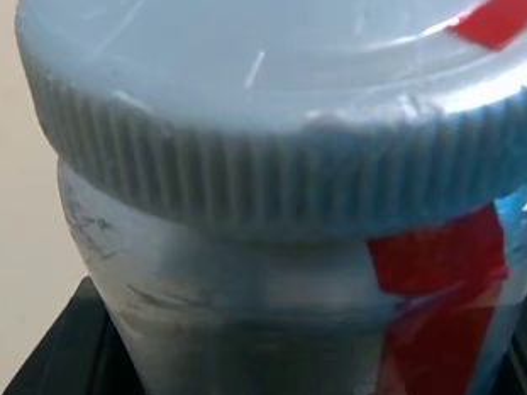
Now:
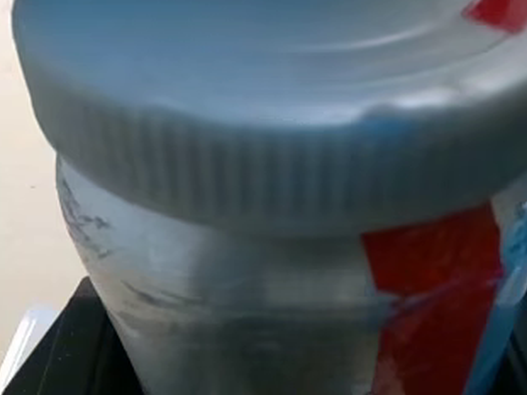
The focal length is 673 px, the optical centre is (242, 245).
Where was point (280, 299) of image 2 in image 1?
moved
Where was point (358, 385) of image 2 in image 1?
on the gripper
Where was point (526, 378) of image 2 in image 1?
on the gripper
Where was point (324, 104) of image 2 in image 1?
moved
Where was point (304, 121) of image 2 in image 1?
moved
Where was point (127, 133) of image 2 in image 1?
on the gripper
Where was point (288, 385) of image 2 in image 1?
on the gripper
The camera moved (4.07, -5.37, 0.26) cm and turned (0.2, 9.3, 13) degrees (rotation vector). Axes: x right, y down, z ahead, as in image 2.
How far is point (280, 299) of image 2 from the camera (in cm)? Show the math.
In image 1: it moved, so can't triangulate
Depth ≈ 6.4 cm
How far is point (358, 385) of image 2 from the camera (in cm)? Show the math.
In image 1: it moves with the camera, so can't triangulate
Depth ≈ 7.2 cm
